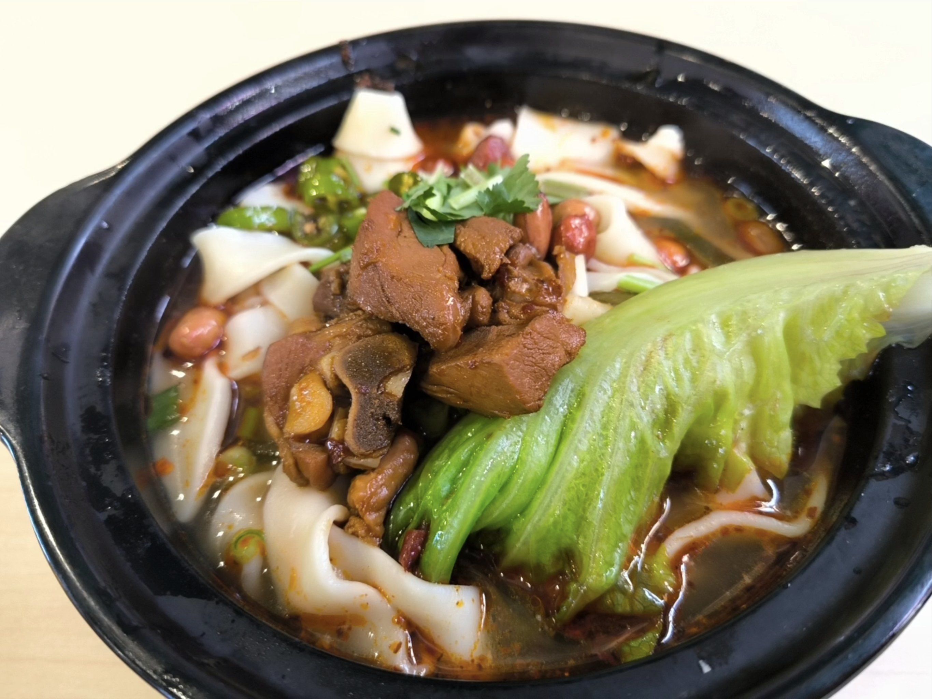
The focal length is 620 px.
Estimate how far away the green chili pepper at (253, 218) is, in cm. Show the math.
Edges: (219, 216), (291, 223)
Physical span ≈ 2.3 cm
Apparent span = √((291 − 219)² + (223 − 216)²) = 72 px
Distance = focal length × physical span ÷ apparent span = 620 × 2.3 ÷ 72 = 19.8 cm
